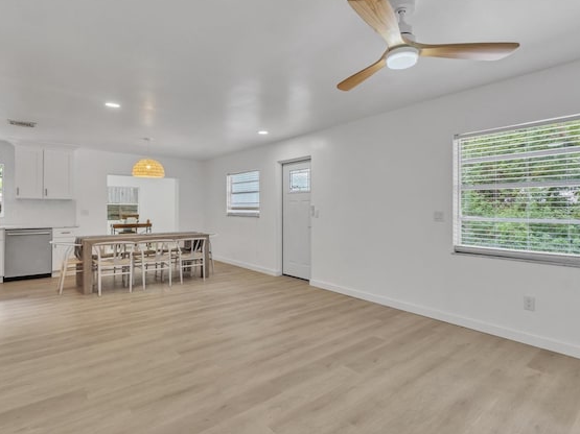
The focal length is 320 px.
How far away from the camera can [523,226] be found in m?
3.00

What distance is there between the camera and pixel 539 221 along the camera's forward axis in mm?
2888

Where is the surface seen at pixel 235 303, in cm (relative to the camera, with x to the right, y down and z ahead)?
(-70, 112, 423)

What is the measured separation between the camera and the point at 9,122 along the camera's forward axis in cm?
457

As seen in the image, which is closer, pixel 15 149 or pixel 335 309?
pixel 335 309

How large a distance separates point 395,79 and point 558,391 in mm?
2743

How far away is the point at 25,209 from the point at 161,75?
195 inches

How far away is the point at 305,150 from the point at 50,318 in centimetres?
399

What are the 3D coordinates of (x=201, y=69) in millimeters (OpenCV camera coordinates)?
(-772, -1290, 2842)

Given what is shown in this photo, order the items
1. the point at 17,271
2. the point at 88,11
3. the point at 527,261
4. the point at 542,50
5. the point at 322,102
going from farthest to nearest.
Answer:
the point at 17,271 → the point at 322,102 → the point at 527,261 → the point at 542,50 → the point at 88,11

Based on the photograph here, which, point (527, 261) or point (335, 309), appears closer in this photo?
point (527, 261)

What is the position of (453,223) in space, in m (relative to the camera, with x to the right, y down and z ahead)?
(1.74, 0.07, 3.42)

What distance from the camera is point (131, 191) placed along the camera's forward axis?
33.6 feet

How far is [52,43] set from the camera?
2411 mm

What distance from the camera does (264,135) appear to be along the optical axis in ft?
17.5

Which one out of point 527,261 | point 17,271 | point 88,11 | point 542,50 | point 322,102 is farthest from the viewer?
point 17,271

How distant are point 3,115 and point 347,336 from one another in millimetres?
4984

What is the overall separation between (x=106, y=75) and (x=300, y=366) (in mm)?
3033

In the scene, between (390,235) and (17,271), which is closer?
(390,235)

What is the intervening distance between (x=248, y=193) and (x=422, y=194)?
3.97 metres

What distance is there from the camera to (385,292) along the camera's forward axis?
4.12m

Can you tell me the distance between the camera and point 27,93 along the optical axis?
342 cm

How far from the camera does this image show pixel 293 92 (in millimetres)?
3386
